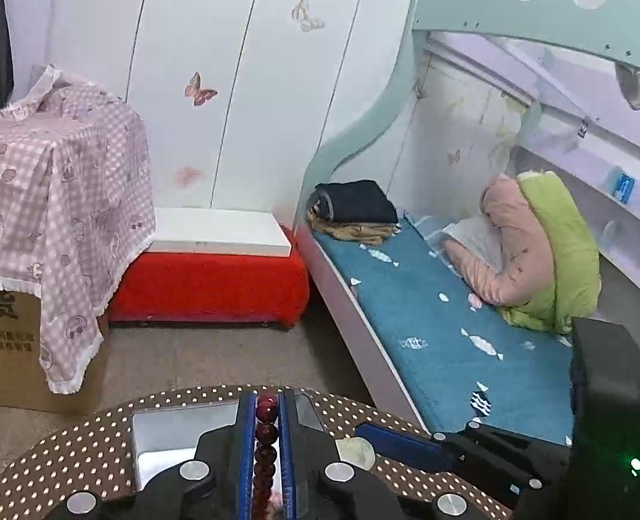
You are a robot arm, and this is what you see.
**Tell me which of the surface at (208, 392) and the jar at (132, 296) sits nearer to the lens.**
This image doesn't seem to have a jar in it.

